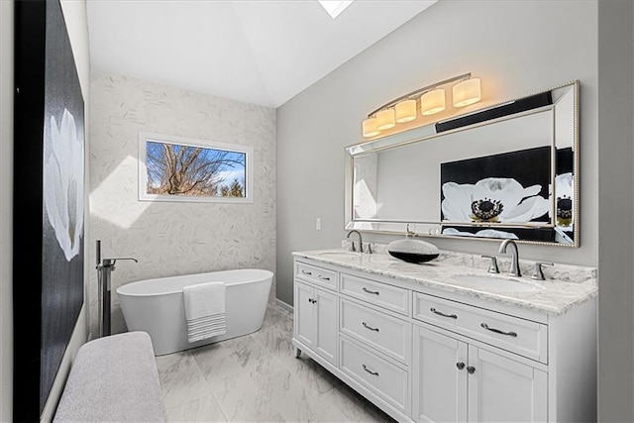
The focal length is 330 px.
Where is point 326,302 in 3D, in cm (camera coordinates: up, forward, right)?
(-67, 243, 7)

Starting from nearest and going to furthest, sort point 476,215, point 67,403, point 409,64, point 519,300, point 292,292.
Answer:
point 67,403 → point 519,300 → point 476,215 → point 409,64 → point 292,292

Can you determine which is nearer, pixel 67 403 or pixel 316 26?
pixel 67 403

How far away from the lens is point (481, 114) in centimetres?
205

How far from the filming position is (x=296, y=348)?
2814mm

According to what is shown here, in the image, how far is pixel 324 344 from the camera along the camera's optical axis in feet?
8.00

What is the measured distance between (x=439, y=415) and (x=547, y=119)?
1.61m

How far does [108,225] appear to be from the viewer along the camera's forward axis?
3.30 meters

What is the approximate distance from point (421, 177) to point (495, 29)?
3.34ft

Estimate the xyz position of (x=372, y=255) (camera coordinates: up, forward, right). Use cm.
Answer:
(-36, 275, 46)

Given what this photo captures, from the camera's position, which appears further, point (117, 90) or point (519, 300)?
point (117, 90)

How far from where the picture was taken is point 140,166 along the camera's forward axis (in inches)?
137

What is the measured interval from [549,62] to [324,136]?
6.85 ft

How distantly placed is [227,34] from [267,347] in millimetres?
3144

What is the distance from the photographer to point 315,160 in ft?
12.0

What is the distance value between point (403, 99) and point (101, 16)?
9.16 feet

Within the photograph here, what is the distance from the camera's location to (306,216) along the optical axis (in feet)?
12.5

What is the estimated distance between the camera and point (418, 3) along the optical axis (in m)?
2.43

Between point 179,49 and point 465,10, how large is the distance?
2697 mm

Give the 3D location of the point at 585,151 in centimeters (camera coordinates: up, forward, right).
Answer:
(30, 163, 132)

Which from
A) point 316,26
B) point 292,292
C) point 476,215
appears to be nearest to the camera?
point 476,215

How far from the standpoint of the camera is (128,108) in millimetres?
3428

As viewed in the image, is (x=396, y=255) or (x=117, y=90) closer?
(x=396, y=255)
